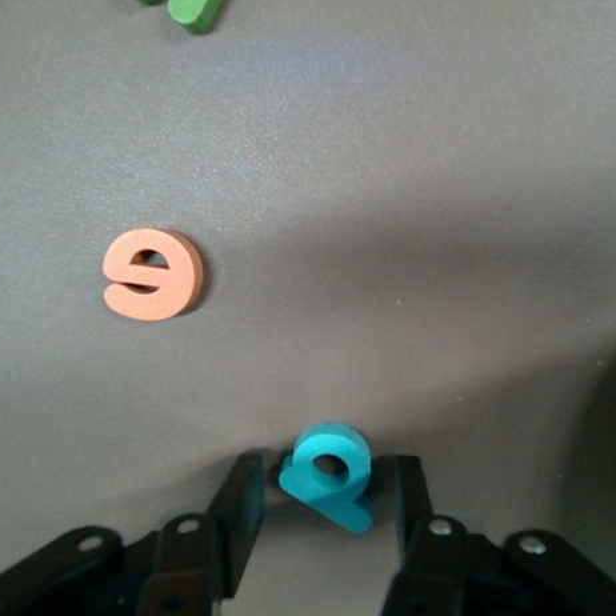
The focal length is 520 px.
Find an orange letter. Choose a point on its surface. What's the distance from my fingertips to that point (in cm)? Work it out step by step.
Where the fingertips would meet: pixel (332, 486), depth ≈ 16.4 cm
Orange letter: pixel (154, 276), depth ≈ 14.1 cm
Forward = object depth - fingertip depth = 14.1 - 16.4 = -2.3 cm
Right of the fingertips ≈ -4.7 cm
Down from the fingertips ≈ -6.6 cm
Distance = √(forward² + right² + down²) = √((-2.3)² + (-4.7)² + (-6.6)²) = 8.4 cm
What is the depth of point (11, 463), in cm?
15.7
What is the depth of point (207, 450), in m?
0.16
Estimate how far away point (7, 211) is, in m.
0.14
